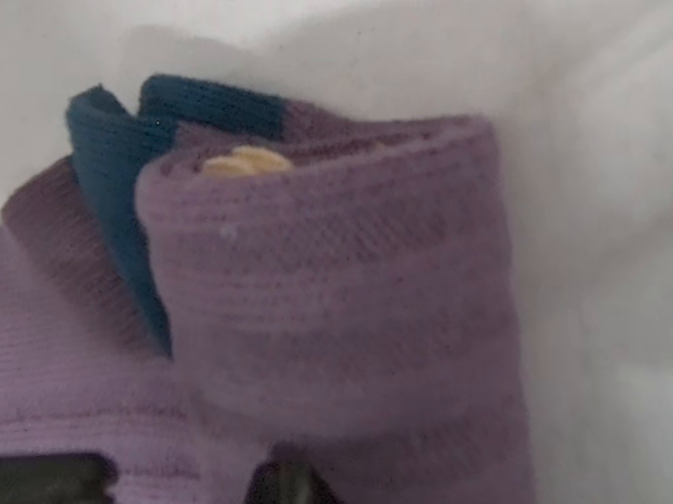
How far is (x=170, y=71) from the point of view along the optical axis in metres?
0.13

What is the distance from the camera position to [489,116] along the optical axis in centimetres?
9.7

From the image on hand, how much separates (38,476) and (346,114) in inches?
2.55

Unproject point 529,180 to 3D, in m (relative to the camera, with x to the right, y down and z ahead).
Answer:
(0.027, -0.010, 0.097)

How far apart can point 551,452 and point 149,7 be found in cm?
10.2

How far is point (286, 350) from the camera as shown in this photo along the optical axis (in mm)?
90

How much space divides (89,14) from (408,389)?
0.337 feet

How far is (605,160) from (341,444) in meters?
0.05

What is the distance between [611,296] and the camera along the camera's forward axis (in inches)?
3.77

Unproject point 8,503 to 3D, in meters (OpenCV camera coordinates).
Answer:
(-0.041, 0.028, 0.087)

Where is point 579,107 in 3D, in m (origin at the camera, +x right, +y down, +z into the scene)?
(0.032, -0.019, 0.091)

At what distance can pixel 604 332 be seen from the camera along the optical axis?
97mm

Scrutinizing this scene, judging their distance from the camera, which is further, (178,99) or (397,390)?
(178,99)

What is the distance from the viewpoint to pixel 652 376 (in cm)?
9.6

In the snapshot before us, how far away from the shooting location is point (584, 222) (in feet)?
0.31

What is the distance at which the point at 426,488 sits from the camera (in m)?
0.09

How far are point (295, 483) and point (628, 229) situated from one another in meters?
0.05

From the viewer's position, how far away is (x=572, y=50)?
3.52 inches

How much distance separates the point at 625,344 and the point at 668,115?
1.15 inches
